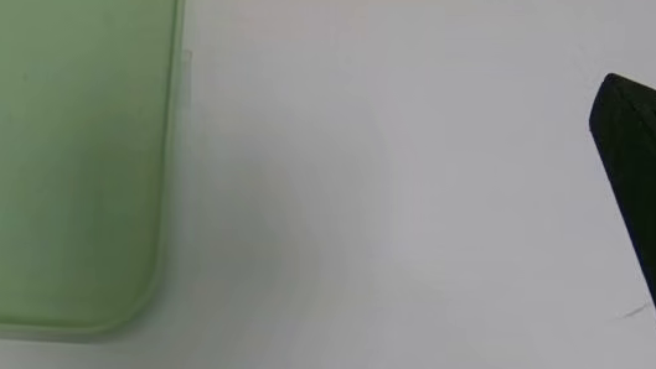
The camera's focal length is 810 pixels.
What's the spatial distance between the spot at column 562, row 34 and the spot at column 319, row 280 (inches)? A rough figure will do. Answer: My estimate is 6 inches.
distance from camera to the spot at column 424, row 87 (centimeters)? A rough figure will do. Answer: Approximately 38 centimeters.
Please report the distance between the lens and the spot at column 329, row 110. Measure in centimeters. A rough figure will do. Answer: Roughly 38 centimeters.
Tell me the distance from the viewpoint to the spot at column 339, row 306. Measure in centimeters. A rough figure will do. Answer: It's roughly 35 centimeters from the lens.
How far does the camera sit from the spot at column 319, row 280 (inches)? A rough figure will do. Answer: 14 inches or so.
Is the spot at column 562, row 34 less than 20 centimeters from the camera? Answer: no
